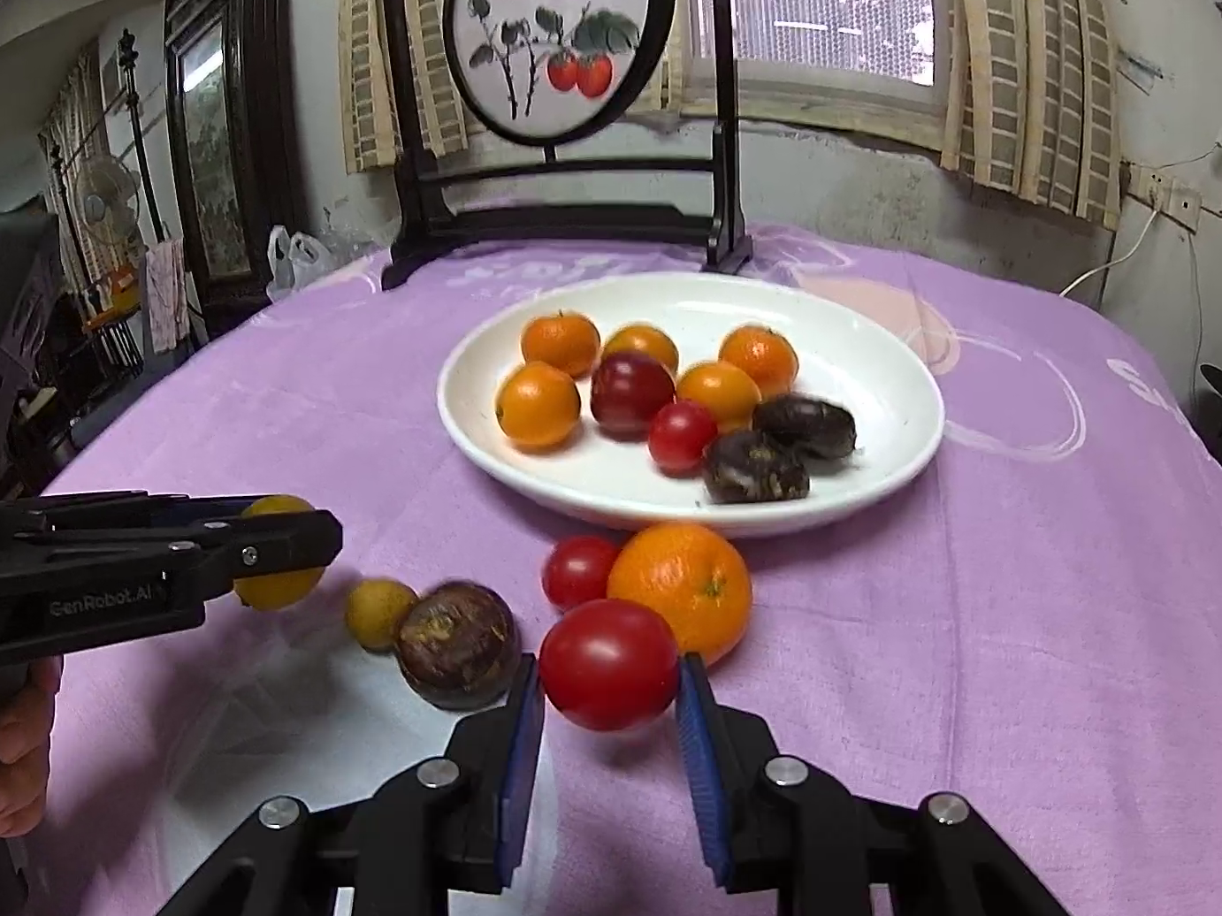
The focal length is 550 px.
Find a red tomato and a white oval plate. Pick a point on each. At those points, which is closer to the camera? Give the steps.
Red tomato: at (608, 663), depth ≈ 11.1 cm
White oval plate: at (618, 479), depth ≈ 23.4 cm
Compare the depths: 11.1 < 23.4
Closer: red tomato
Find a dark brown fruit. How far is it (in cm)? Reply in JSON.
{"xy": [455, 647], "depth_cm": 15.6}
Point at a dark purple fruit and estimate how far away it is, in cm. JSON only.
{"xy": [814, 427], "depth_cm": 21.0}
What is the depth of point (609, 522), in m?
0.191
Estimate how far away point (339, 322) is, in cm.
41.7
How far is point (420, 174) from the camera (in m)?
0.473
